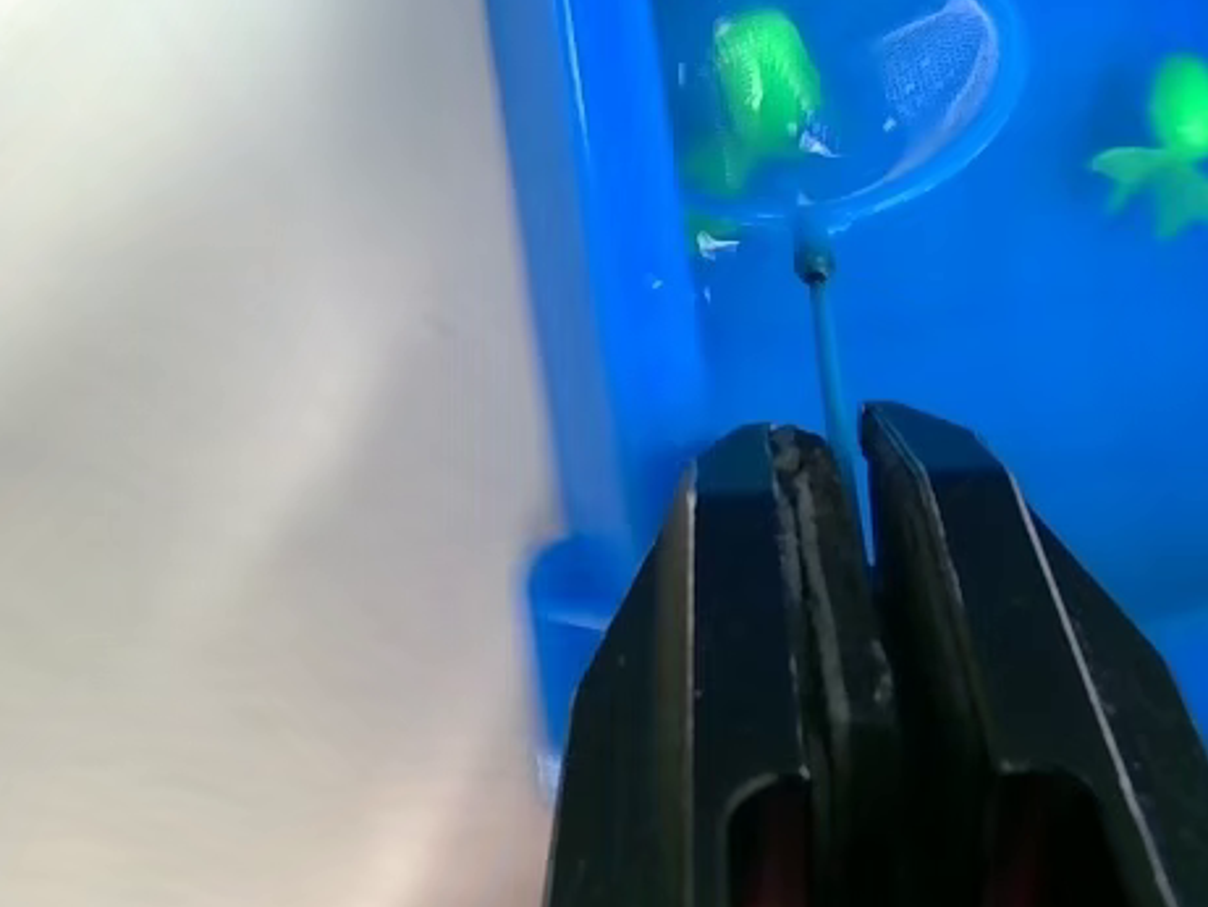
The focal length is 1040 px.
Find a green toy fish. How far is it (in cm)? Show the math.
Location: (1190, 111)
Edge pixels: (1155, 85), (1174, 235)
Size in the image = √((1174 − 1155)² + (235 − 85)²) = 151 px
True size ≈ 2.8 cm
Depth = focal length × true size / size in the image = 1040 × 2.8 / 151 = 19.3 cm
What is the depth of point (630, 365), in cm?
9.7
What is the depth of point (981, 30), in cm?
17.6
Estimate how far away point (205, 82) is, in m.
0.149
